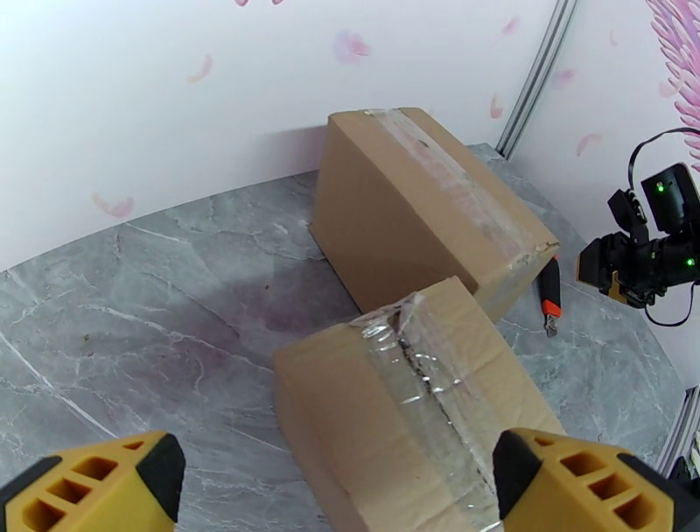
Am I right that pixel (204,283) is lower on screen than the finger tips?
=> No.
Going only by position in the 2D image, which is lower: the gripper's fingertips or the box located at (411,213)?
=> The gripper's fingertips.
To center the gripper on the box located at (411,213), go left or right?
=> Right.
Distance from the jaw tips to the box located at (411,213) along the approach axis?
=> 216 millimeters.
